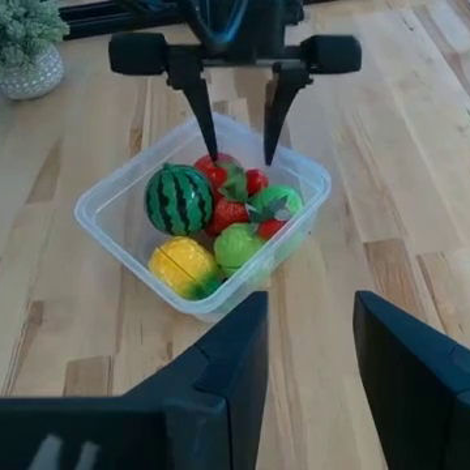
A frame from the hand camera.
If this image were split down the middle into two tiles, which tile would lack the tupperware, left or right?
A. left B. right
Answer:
A
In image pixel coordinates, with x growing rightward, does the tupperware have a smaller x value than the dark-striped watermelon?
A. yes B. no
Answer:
B
